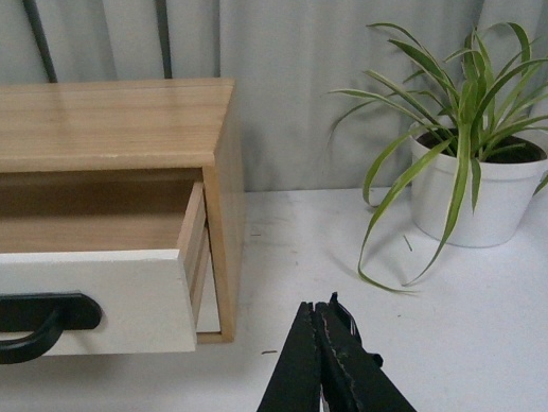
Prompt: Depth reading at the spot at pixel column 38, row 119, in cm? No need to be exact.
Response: 42 cm

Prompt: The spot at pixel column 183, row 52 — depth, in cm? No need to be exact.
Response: 59 cm

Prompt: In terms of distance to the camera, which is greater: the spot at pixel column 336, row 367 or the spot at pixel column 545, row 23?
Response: The spot at pixel column 545, row 23

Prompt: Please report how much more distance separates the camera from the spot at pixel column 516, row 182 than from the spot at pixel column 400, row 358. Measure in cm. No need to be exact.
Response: 9 cm

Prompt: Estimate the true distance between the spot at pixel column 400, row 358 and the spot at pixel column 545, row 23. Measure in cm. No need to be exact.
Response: 50 cm

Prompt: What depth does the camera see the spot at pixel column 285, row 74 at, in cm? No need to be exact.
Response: 62 cm

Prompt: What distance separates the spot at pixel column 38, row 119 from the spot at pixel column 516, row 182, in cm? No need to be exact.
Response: 54 cm

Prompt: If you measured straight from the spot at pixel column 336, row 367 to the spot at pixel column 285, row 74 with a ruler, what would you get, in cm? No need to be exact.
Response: 58 cm

